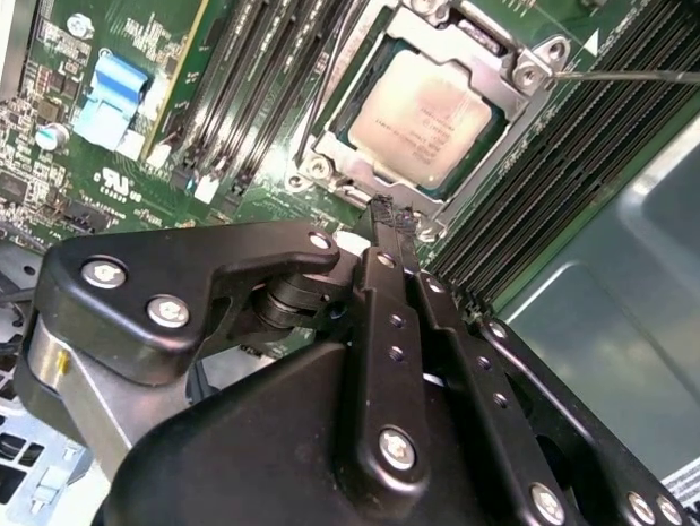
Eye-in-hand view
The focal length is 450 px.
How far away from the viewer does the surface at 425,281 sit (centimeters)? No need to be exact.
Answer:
13 cm
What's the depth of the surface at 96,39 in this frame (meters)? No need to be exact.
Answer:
0.16 m
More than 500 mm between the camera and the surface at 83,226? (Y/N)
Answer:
N
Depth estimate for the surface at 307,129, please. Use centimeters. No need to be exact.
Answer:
17 cm
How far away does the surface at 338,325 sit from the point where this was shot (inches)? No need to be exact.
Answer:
4 in
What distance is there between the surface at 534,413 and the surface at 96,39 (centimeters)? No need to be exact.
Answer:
18 cm
